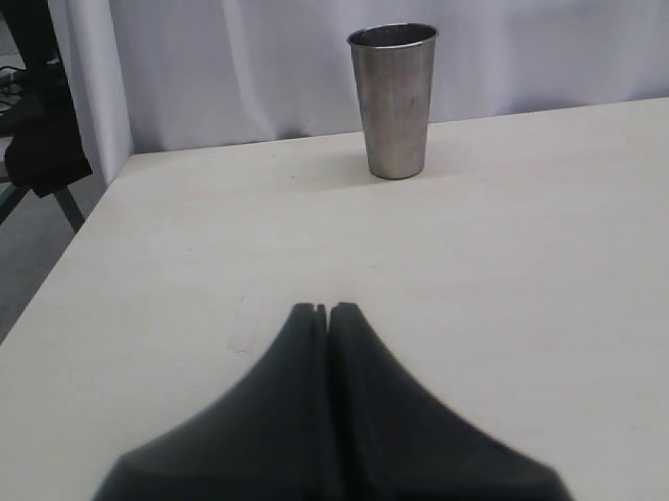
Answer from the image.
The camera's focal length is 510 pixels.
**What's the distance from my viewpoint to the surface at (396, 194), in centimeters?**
53.0 cm

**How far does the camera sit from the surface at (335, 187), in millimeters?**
557 mm

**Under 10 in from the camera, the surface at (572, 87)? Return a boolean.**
false

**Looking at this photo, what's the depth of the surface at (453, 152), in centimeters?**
59.6 cm

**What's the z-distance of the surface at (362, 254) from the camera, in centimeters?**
45.0 cm

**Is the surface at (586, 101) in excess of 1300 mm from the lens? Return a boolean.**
false

